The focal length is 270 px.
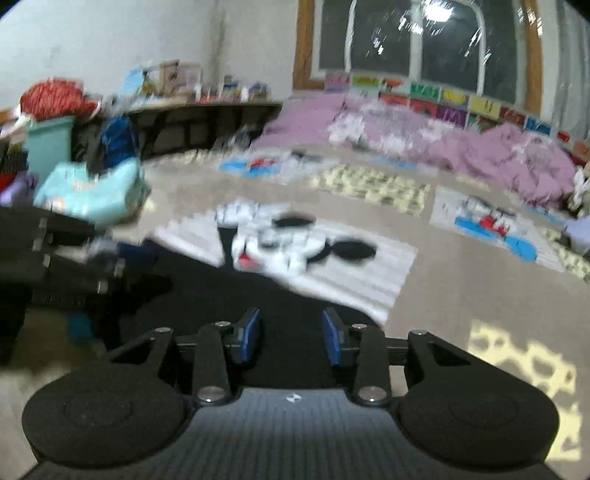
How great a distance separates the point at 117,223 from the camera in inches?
13.82

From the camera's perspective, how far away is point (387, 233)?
0.374 meters

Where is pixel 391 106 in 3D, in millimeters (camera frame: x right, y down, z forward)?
(514, -734, 1214)

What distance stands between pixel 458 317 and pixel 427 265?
9.1cm

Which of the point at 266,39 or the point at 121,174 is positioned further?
the point at 266,39

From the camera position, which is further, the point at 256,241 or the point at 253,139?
the point at 253,139

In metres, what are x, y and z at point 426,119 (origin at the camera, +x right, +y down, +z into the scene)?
(0.692, -0.665, 1.171)

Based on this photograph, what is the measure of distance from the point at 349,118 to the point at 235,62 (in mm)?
1145

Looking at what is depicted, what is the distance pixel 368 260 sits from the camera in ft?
0.990

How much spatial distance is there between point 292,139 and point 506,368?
1.230 meters

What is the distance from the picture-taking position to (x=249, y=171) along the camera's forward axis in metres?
0.642

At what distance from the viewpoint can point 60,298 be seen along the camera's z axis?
104 mm

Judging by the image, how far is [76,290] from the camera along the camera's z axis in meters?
0.113

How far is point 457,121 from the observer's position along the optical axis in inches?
45.16

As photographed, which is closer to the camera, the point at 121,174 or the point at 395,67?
the point at 121,174

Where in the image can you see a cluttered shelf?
(202, 107)

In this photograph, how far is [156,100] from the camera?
3.454 ft

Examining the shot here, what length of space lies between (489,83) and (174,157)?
1.550m
